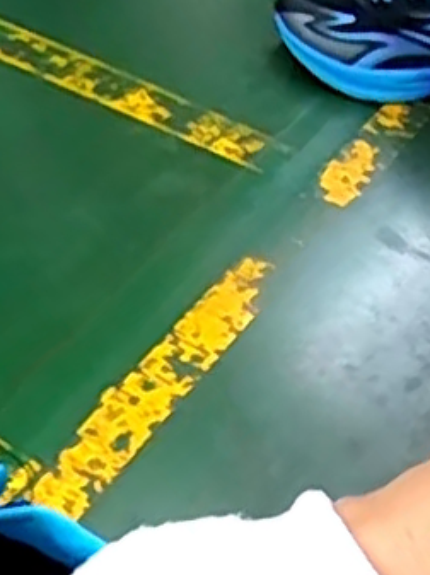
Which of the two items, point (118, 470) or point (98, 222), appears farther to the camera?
point (98, 222)

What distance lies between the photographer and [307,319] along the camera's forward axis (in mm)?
622

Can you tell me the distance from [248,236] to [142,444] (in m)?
0.178

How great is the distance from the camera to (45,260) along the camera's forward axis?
67.0cm

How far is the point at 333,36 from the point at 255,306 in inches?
9.61

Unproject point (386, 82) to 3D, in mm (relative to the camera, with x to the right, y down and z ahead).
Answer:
(131, -153, 757)

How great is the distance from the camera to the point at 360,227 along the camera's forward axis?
2.204ft

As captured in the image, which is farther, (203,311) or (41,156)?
(41,156)

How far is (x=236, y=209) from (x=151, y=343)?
0.130 meters

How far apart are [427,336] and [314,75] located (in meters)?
0.269

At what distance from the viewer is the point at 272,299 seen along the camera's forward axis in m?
0.634

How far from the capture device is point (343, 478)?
547 millimetres

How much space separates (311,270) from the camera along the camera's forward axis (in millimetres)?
649

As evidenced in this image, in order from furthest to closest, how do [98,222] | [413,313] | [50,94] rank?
[50,94] > [98,222] > [413,313]

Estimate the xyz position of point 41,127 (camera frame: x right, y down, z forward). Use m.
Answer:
(-0.124, -0.114, 0.759)

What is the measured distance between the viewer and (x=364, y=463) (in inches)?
21.63

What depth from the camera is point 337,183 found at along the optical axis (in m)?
0.703

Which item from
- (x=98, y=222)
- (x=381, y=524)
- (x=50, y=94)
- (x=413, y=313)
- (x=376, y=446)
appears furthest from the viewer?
(x=50, y=94)

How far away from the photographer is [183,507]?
539mm

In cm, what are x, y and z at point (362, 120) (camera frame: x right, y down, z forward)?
(11.5, -12.8, 77.2)

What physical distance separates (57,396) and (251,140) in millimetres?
257

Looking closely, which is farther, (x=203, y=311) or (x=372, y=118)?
(x=372, y=118)

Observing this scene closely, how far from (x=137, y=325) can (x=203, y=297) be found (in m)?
0.046
